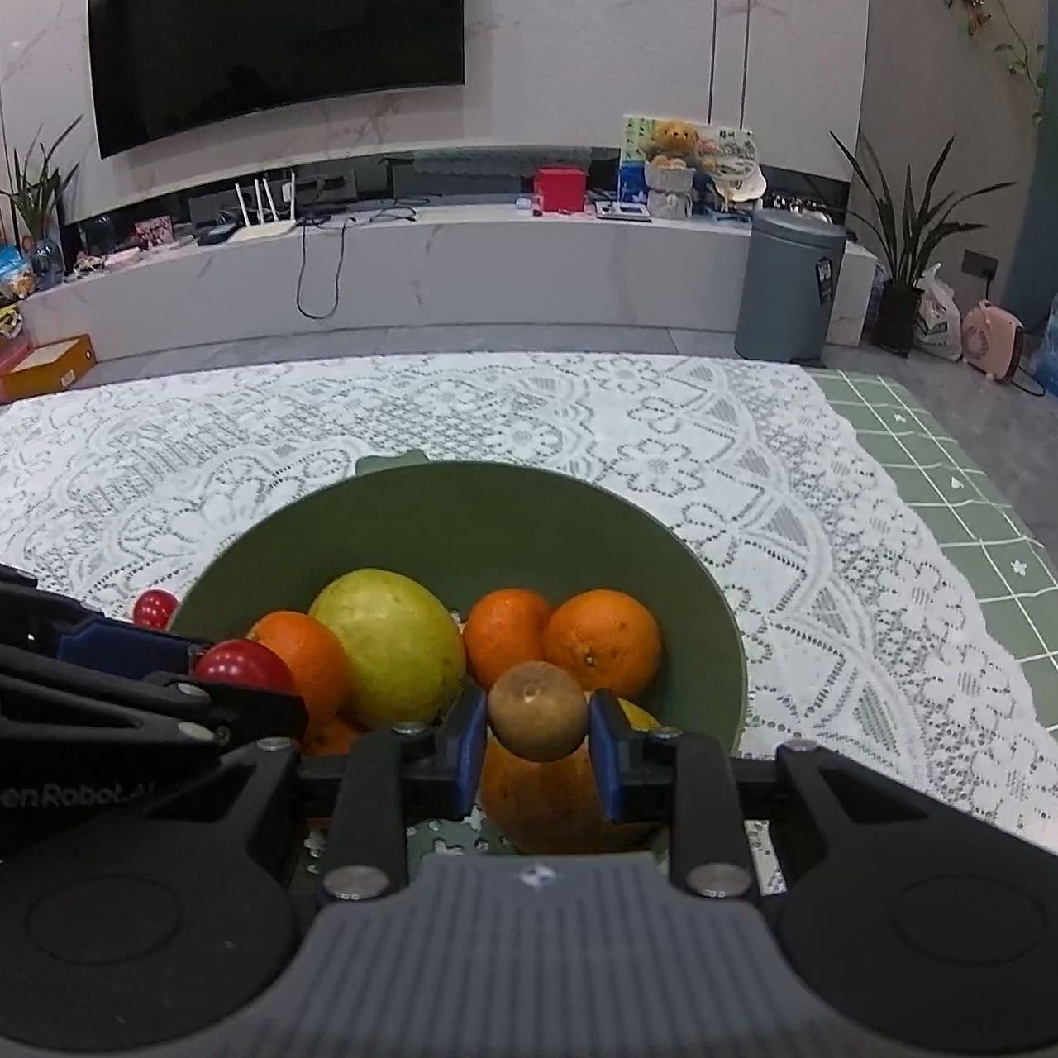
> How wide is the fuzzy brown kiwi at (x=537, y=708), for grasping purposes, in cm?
2.5 cm
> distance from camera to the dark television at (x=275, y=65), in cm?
121.8 cm
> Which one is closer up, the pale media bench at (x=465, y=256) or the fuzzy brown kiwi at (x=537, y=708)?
the fuzzy brown kiwi
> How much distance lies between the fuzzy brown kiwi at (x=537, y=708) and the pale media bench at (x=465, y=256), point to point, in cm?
163.5 cm
